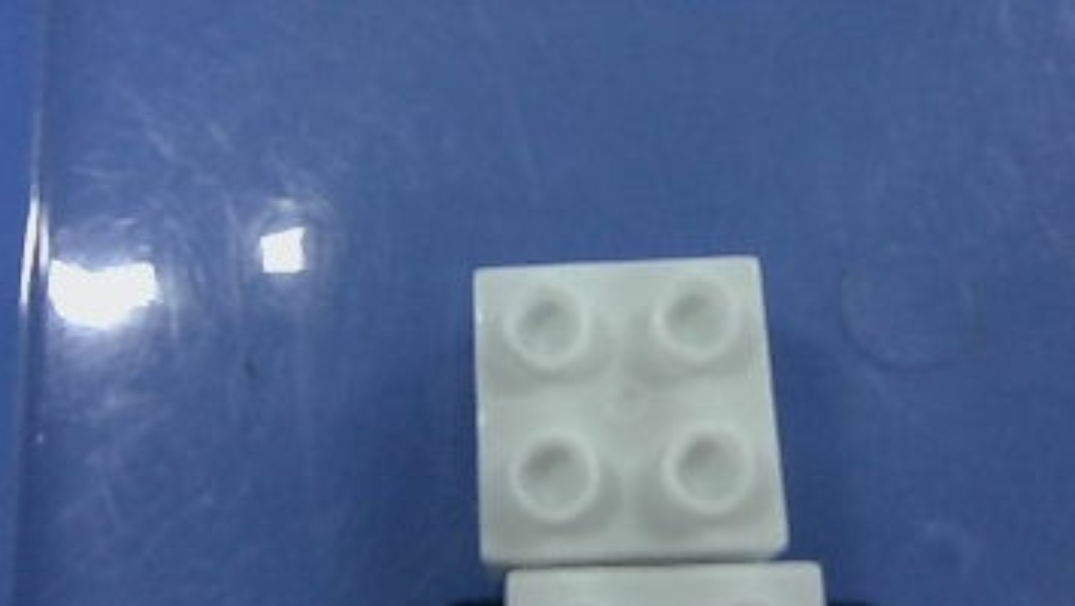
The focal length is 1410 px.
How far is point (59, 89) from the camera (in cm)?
18.9
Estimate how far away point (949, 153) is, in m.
0.184
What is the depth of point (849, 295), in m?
0.177
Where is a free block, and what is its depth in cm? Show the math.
Pixel: (628, 407)
Opposite edges: (621, 261), (634, 561)
Size in the image = sqrt((634 - 621)^2 + (561 - 261)^2) = 300 px
Physical size: about 3.2 cm
Distance from the camera = focal length * physical size / size in the image = 1410 * 3.2 / 300 = 15.0 cm
